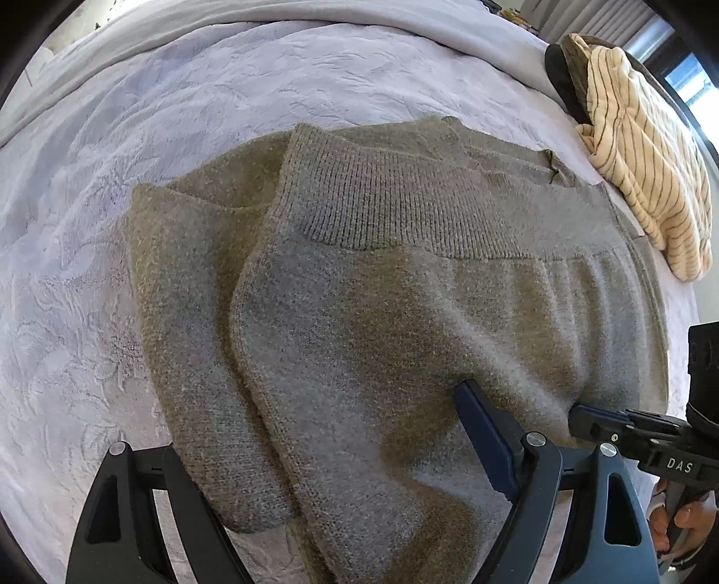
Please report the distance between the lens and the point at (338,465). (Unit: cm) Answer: approx. 9.9cm
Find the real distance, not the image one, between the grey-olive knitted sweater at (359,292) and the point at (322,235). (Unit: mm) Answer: approx. 34mm
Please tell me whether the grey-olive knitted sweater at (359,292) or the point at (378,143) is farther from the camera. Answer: the point at (378,143)
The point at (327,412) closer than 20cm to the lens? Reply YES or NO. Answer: YES
